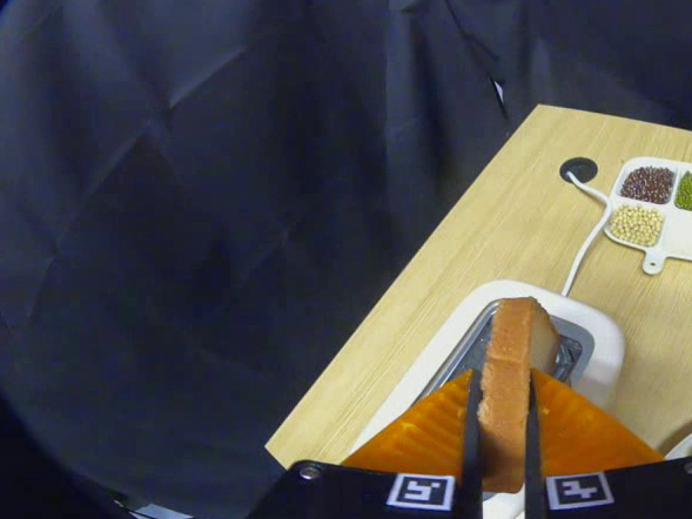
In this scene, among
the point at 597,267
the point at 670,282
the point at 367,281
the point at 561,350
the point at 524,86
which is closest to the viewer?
the point at 561,350

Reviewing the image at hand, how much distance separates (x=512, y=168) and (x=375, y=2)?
55.1 cm

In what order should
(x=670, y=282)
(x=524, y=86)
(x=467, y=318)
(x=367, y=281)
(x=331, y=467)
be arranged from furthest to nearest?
(x=367, y=281), (x=524, y=86), (x=670, y=282), (x=467, y=318), (x=331, y=467)

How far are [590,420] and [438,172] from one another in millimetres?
979

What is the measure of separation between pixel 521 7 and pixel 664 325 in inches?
31.64

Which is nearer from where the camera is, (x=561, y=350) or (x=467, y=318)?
(x=561, y=350)

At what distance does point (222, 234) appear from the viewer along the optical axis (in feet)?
2.57

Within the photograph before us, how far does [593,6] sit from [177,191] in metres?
0.89

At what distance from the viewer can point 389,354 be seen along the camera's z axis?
0.48 metres

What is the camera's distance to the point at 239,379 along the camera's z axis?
84.6 centimetres

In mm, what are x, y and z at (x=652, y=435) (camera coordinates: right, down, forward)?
(257, 208, 243)

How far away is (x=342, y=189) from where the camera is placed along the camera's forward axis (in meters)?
0.91

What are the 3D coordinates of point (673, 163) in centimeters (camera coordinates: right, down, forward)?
(42.4, -14.4, 35.8)

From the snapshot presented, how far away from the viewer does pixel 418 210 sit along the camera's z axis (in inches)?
40.23

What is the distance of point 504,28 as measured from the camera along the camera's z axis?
681 millimetres

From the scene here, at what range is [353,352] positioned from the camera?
518 mm

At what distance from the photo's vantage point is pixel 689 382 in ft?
0.80

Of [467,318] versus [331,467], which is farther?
[467,318]

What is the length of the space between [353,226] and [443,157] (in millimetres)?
318

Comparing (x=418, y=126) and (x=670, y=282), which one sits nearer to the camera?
(x=670, y=282)

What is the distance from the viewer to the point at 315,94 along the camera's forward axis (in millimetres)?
773

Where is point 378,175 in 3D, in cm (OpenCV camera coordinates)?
(7.7, -23.9, 95.2)

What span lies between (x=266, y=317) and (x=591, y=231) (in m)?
0.71
